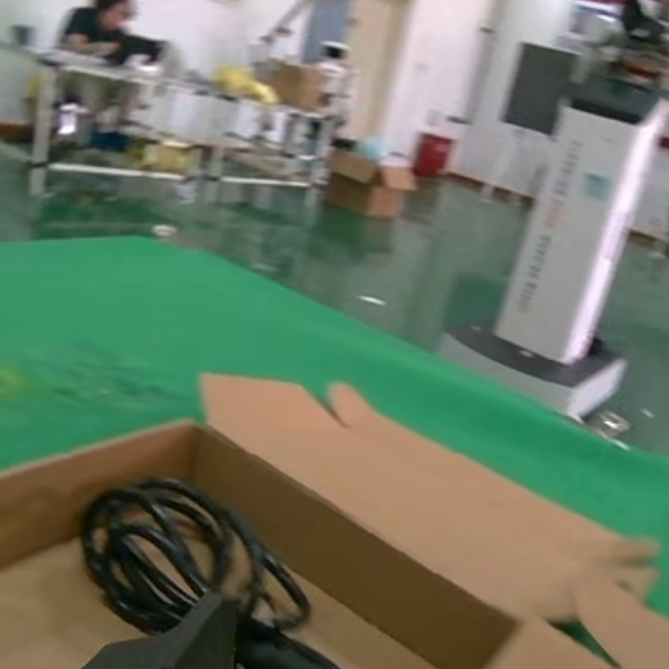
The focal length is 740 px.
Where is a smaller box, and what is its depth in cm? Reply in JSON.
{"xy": [362, 186], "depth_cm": 563.7}
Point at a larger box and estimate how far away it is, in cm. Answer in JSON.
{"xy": [433, 564], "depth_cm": 39.5}
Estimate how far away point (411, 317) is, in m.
3.605
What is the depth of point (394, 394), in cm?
71.9
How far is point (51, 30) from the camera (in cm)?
445.2
